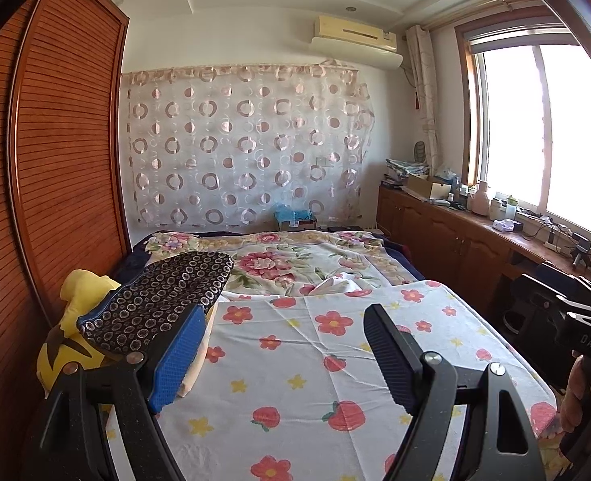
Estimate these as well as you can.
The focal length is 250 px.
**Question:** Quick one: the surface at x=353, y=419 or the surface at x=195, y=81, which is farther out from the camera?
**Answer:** The surface at x=195, y=81 sits farther back.

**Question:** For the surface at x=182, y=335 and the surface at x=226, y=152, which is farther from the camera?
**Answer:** The farther one is the surface at x=226, y=152.

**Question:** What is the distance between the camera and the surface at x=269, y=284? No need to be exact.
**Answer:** 1033 millimeters, roughly.

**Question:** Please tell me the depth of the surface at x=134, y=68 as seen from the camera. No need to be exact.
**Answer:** Somewhere near 1446 millimeters.

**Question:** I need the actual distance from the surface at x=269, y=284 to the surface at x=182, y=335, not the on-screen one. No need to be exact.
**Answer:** Roughly 960 millimeters.

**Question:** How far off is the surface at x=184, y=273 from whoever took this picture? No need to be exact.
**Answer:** It's 407 millimeters away.

